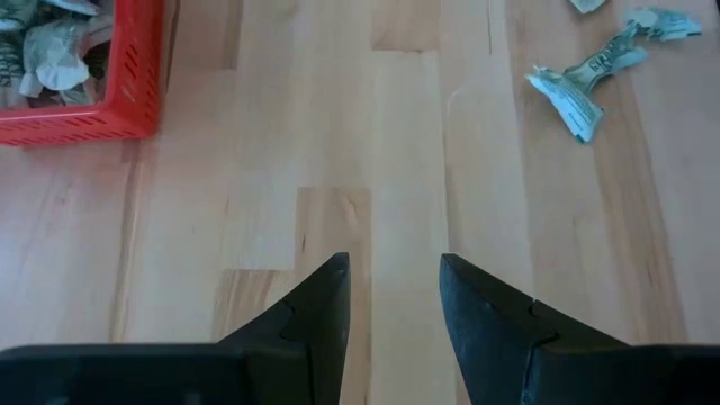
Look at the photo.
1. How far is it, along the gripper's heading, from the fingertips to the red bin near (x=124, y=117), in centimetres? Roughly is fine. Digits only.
9
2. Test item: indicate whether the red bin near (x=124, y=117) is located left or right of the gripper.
left
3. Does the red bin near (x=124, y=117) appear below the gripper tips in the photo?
no
